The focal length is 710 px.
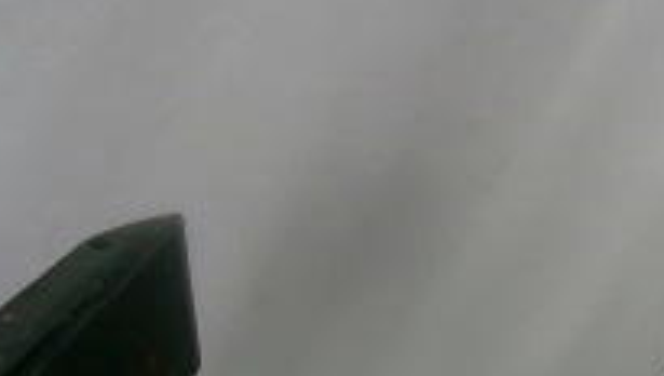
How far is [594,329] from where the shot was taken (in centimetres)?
22.1

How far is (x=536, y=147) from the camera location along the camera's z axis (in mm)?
204

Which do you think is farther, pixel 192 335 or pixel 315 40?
pixel 315 40

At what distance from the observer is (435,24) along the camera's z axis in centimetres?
19.3

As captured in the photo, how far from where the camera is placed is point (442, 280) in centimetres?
21.3

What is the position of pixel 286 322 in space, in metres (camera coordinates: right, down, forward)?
(-0.013, 0.040, 0.214)

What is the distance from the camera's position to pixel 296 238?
0.207m

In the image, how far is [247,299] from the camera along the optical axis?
0.692 feet

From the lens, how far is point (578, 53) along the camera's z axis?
0.198 metres

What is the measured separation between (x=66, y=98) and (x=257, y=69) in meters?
0.049

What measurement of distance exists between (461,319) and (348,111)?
0.244 ft

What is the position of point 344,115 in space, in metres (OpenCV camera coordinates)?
(0.004, -0.020, 0.199)

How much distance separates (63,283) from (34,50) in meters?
0.130

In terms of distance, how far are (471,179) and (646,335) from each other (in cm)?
8.4

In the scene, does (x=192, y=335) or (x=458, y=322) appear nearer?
(x=192, y=335)

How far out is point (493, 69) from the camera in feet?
0.649

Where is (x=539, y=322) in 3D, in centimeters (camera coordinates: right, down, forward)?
(6.7, 4.3, 21.9)

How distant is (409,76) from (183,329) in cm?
12.3

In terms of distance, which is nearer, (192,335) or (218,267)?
(192,335)

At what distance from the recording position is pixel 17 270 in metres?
0.204

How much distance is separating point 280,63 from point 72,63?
0.171ft
